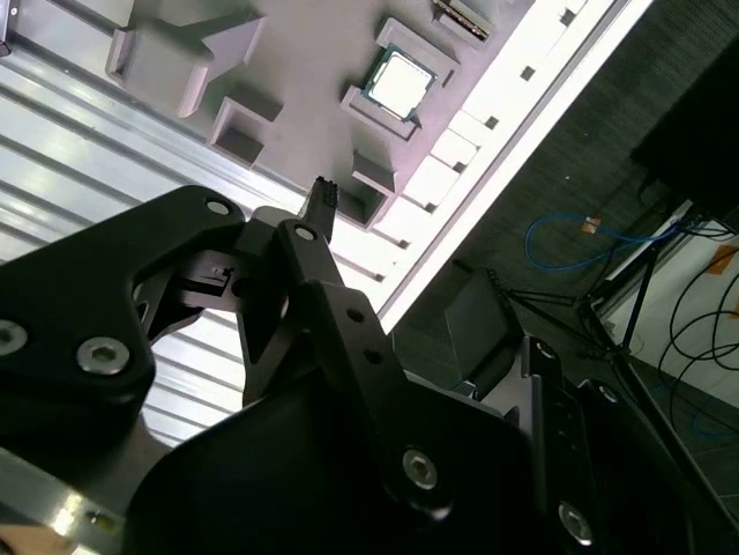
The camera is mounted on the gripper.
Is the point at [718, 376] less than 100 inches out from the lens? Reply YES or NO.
YES
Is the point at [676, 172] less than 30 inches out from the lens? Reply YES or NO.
NO
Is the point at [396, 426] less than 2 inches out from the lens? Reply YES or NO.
NO
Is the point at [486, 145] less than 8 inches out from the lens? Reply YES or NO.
NO
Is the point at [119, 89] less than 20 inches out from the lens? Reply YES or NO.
YES
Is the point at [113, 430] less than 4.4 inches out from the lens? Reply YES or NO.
YES
